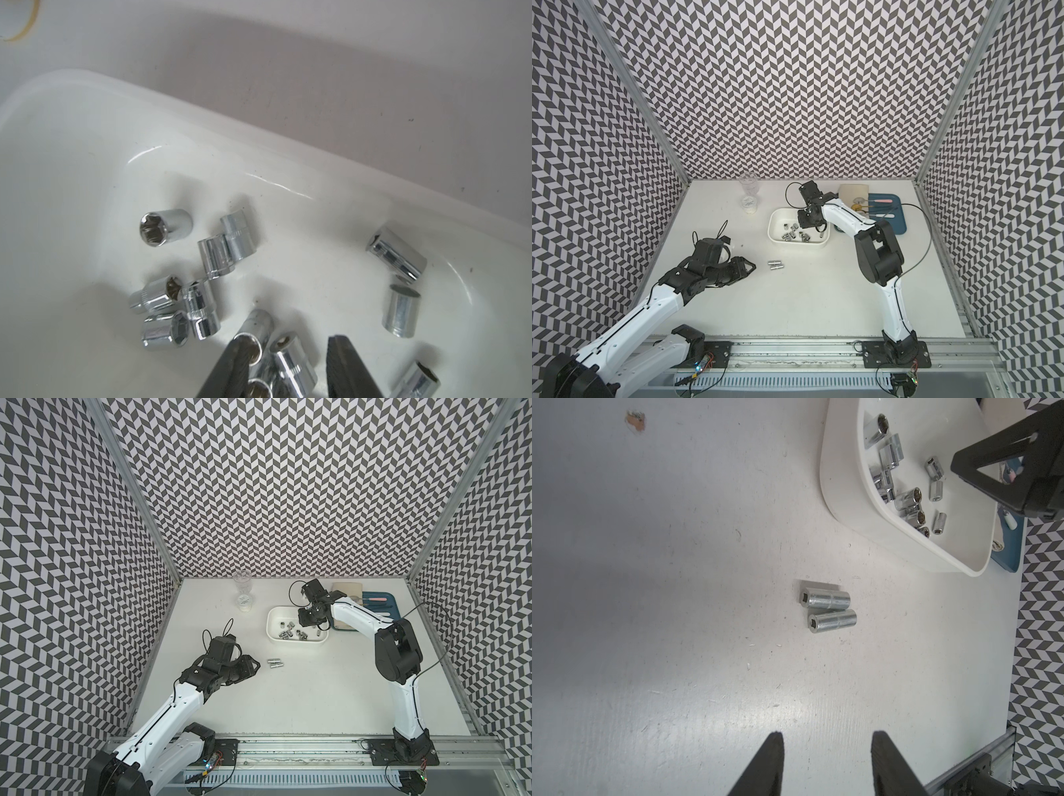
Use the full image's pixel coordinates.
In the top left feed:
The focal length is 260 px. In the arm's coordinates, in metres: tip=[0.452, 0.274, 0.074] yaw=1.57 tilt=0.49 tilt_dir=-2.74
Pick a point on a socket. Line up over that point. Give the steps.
Socket: at (294, 366)
Going straight down, the gripper lands at: (293, 288)
Gap right in the image: about 0.002 m
Gap up in the image: about -0.036 m
Image right, in the arm's axes = (cos(yaw), sin(yaw)) = (cos(1.57), sin(1.57)) = (0.001, 1.000)
Image up, in the arm's axes = (-sin(yaw), cos(yaw)) = (-1.000, 0.001)
Move = gap right * image right + gap up * image up = 0.002 * (0.001, 1.000) + (-0.036) * (-1.000, 0.001) = (0.036, 0.002) m
Goal = tip + move = (0.452, 0.274) + (0.036, 0.002) = (0.488, 0.276) m
Length of the move = sqrt(0.036^2 + 0.002^2) = 0.036 m
Lined up already (within 0.02 m)? 0.036 >= 0.02, so no
